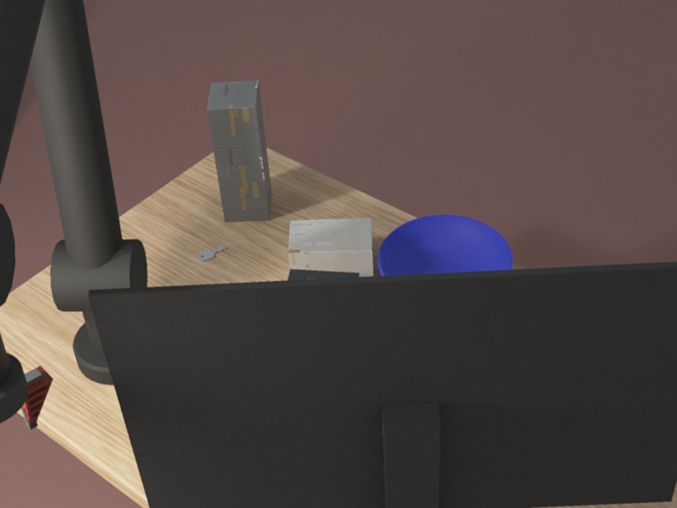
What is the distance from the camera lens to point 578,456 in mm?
1108

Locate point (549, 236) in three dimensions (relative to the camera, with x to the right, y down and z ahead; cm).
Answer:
(51.6, -4.2, 260.4)

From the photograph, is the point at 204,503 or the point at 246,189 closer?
the point at 204,503

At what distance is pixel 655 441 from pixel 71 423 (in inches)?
29.62

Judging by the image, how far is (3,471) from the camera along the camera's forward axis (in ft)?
7.07

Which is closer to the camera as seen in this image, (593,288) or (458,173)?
(593,288)

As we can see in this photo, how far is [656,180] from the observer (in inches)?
108.11

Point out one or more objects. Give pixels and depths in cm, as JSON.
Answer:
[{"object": "box", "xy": [240, 150], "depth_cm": 161.1}]

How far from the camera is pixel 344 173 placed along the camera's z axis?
9.298ft

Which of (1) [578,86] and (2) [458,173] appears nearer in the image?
(2) [458,173]

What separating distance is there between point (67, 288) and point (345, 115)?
177.4cm

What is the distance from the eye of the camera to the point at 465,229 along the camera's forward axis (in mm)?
1611

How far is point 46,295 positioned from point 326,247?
1.412 ft

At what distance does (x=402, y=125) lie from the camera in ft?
9.80

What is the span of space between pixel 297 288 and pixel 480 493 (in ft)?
1.19

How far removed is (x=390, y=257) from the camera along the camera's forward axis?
1582mm

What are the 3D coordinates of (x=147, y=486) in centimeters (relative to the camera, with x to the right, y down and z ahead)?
(-20.4, 24.8, 113.2)

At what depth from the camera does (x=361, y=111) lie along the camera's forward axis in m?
3.05
